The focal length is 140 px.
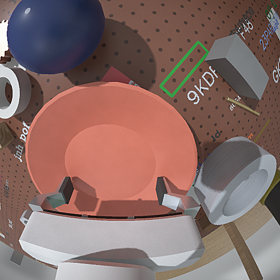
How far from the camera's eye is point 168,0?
0.08 meters

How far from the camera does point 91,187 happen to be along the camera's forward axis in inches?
5.87

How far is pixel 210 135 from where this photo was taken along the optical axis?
0.467 feet

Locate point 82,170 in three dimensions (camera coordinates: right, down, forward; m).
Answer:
(-0.061, 0.033, 0.138)

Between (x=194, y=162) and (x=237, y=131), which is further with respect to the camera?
(x=237, y=131)

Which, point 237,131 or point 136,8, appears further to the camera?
point 237,131

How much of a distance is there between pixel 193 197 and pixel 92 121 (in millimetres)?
168

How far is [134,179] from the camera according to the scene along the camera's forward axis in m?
0.15

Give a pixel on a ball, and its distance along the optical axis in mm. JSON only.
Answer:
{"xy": [54, 33], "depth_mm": 43}

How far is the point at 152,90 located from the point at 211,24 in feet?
0.32

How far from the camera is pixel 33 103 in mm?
107

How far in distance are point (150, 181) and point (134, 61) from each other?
0.12 meters

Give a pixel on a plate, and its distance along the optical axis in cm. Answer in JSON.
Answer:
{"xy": [111, 149], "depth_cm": 13.2}

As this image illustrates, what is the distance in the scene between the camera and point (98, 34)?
63 mm

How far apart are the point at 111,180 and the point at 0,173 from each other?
0.603ft

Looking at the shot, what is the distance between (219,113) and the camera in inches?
5.23

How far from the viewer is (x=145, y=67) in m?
0.11

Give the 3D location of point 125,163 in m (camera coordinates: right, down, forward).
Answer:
(-0.014, 0.024, 0.140)
